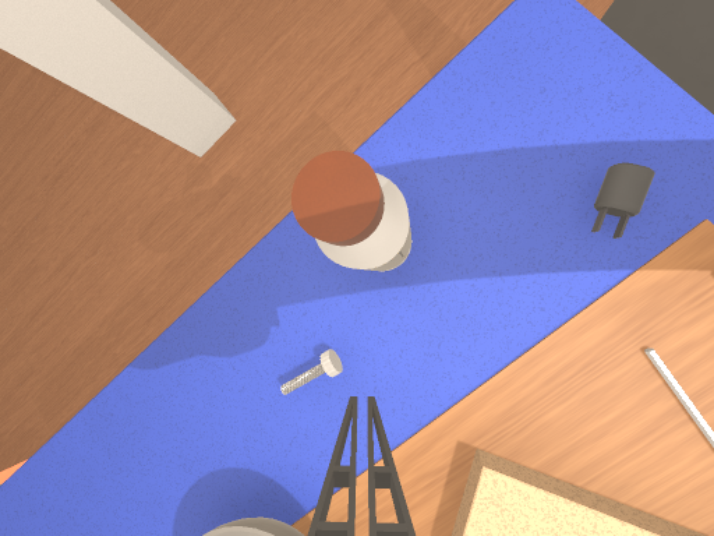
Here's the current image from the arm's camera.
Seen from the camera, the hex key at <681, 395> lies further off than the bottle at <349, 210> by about 83 mm.
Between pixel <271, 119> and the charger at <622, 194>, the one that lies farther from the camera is pixel <271, 119>.
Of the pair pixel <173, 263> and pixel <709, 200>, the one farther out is pixel <173, 263>.
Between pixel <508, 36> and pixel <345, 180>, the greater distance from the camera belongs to pixel <508, 36>.
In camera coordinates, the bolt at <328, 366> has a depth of 208 mm.
